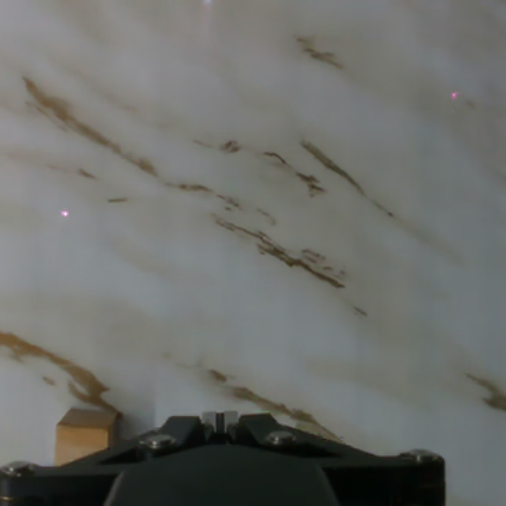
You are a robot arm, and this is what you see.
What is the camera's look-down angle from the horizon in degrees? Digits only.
86
